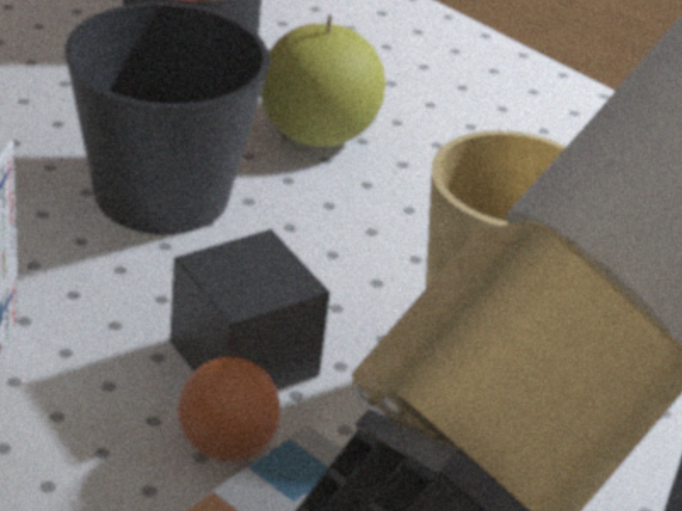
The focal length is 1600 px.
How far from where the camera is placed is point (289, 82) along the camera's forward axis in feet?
2.525

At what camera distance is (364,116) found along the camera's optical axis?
30.75 inches

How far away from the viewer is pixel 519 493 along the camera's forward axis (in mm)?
310

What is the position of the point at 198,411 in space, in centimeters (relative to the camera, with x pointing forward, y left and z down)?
(60.1, 5.4, 5.9)

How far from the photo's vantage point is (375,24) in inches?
35.81

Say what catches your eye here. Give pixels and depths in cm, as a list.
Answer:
- ball (228,409): 59.8 cm
- cup (164,143): 69.2 cm
- cube (250,307): 62.6 cm

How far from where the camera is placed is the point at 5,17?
2.872 feet

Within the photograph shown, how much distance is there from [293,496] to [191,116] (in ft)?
0.630

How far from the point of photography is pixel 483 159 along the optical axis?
639 millimetres

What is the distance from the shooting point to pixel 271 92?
0.778 metres

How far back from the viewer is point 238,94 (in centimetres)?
69.0

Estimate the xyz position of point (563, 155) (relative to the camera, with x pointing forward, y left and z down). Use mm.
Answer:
(343, -47, -21)
